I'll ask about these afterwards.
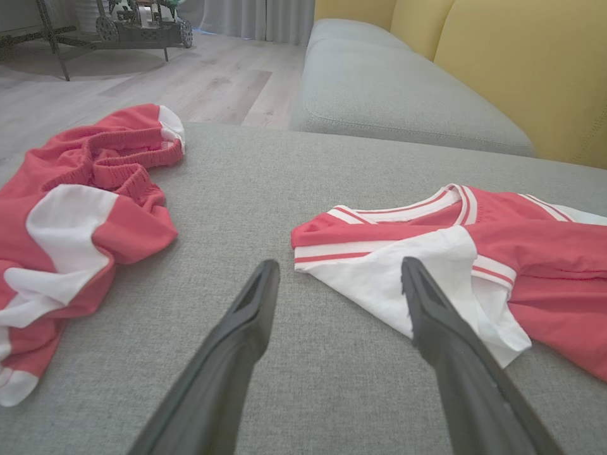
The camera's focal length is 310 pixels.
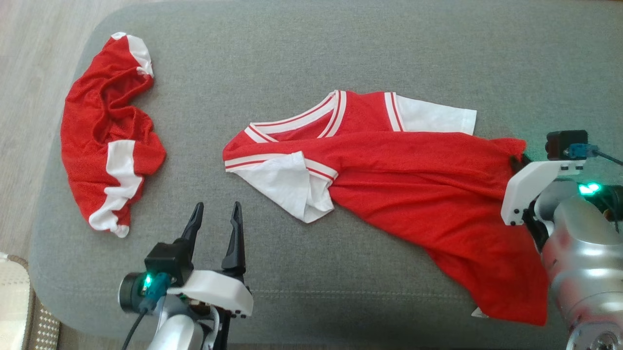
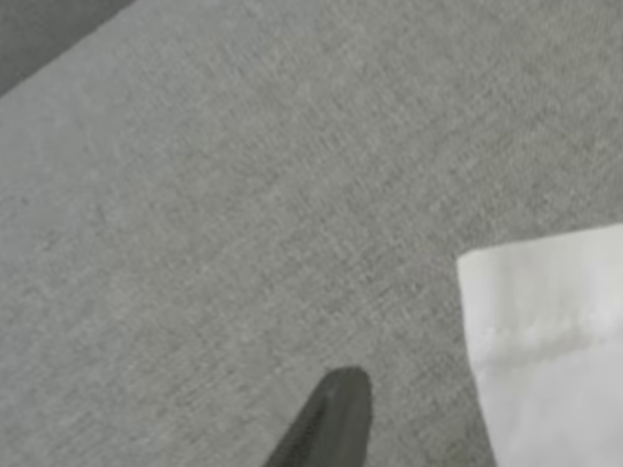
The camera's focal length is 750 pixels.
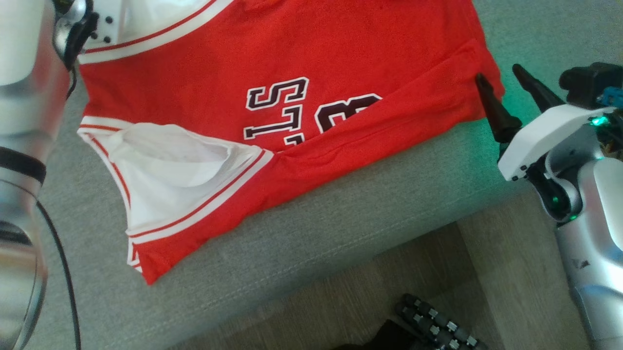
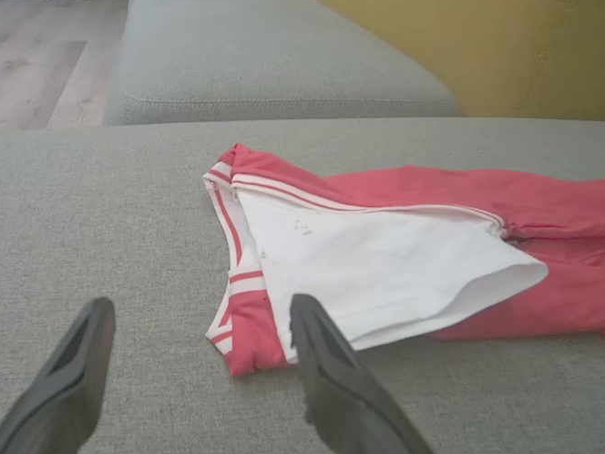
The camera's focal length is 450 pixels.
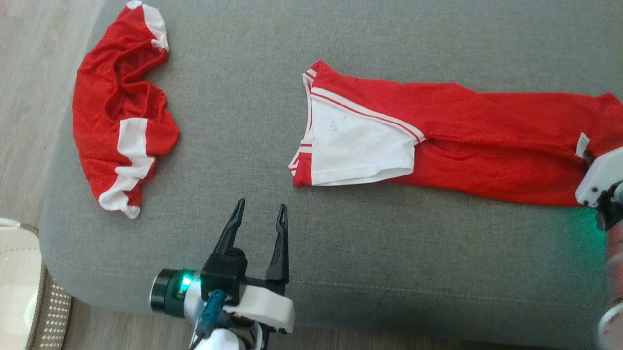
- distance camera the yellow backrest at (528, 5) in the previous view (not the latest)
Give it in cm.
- 70.1 centimeters
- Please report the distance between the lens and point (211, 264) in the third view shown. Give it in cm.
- 14.5 centimeters
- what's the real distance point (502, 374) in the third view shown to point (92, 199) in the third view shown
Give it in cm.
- 9.4 centimeters
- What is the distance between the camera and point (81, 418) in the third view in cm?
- 14.4 centimeters
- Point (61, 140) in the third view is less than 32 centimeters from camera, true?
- yes
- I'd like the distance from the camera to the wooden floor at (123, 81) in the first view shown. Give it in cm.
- 171.1 centimeters
